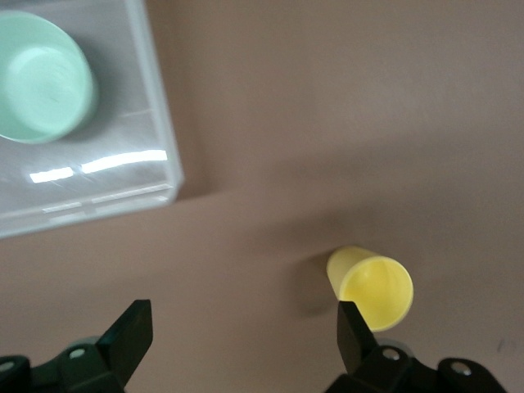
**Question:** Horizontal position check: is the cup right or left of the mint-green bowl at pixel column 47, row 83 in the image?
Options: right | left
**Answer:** right

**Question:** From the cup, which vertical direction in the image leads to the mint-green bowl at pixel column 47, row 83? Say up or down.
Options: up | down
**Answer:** up

